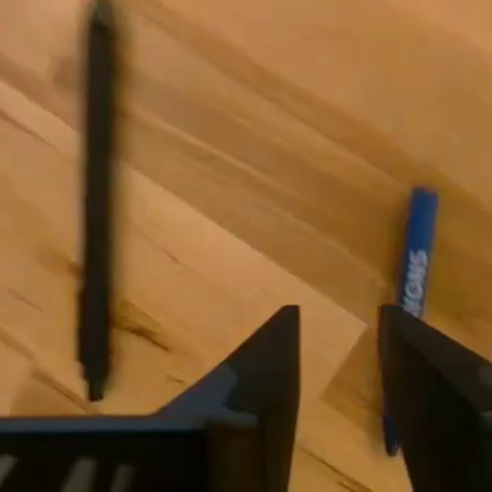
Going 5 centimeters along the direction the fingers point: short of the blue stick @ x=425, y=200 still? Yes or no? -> no
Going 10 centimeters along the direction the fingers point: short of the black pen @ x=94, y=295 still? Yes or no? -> no
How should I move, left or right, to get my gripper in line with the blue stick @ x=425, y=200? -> right
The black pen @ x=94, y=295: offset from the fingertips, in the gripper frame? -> 8.9 centimeters left; 2.1 centimeters down; 5.4 centimeters forward
